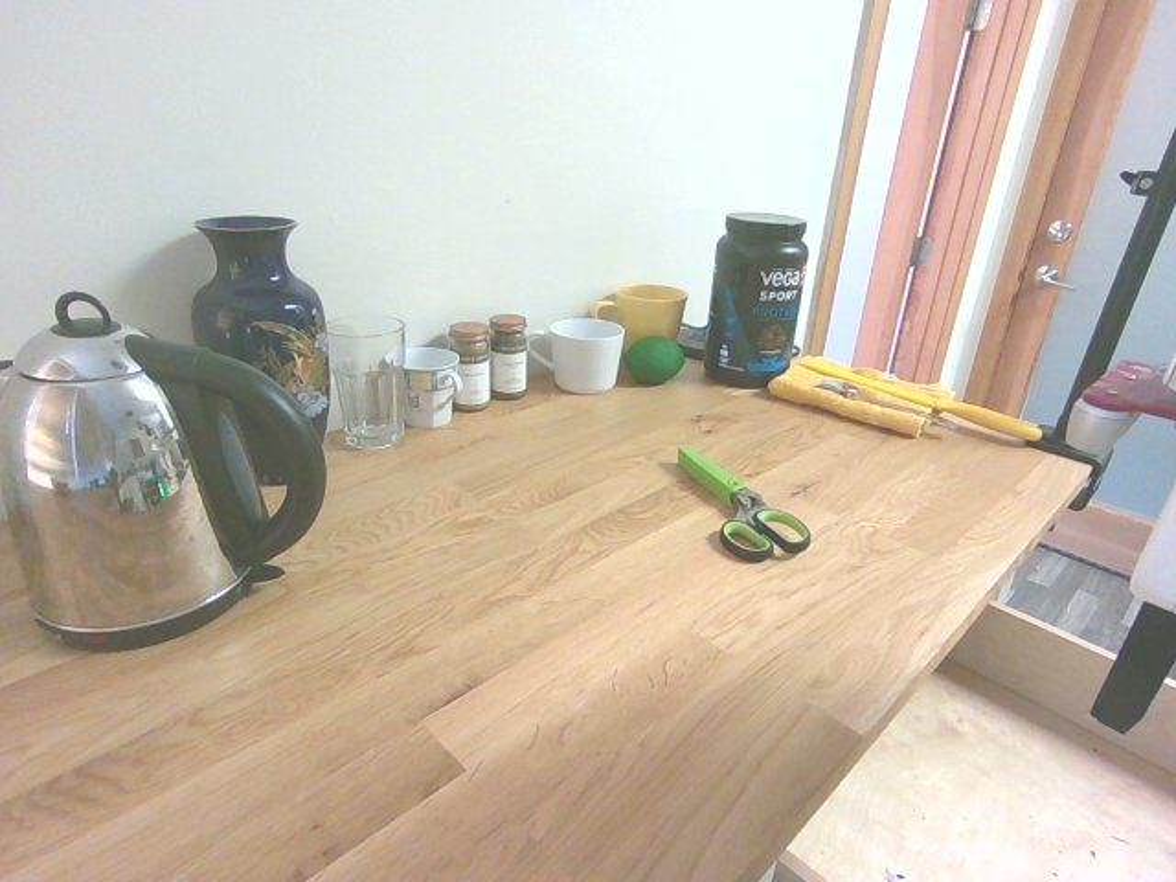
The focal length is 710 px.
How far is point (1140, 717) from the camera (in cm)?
37.4
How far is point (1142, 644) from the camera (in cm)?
35.9
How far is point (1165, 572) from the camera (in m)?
0.308
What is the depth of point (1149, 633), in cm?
35.4
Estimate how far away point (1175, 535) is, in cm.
30.4
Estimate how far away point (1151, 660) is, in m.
0.359
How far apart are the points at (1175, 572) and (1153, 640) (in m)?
0.071
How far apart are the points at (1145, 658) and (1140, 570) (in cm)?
7.8
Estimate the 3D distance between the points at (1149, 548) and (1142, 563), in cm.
0.8
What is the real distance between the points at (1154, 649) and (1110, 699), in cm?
4.3
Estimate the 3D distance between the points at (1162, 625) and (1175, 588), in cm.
5.7
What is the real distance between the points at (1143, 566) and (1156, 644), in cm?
7.1
